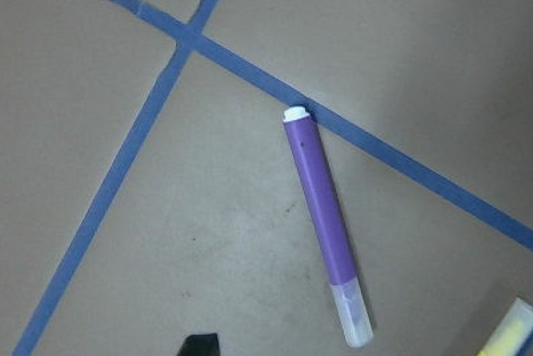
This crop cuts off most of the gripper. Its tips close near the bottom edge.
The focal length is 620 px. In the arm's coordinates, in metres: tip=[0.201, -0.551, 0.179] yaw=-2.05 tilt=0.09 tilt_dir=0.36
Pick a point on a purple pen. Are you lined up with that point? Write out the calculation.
Purple pen: pixel (324, 226)
Going straight down, the gripper lands at: (404, 210)
Error right in the picture ~ -0.043 m
Error up in the picture ~ -0.006 m
Picture right, in the arm's axes = (cos(yaw), sin(yaw)) = (cos(-2.05), sin(-2.05)) = (-0.461, -0.887)
Picture up, in the arm's axes = (-sin(yaw), cos(yaw)) = (0.887, -0.461)
Move = error right * picture right + error up * picture up = -0.043 * (-0.461, -0.887) + (-0.006) * (0.887, -0.461) = (0.015, 0.041) m
Goal = tip + move = (0.201, -0.551) + (0.015, 0.041) = (0.216, -0.510) m
Distance to move = sqrt(0.015**2 + 0.041**2) = 0.044 m
Lined up (within 0.02 m)? 0.044 >= 0.02, so no
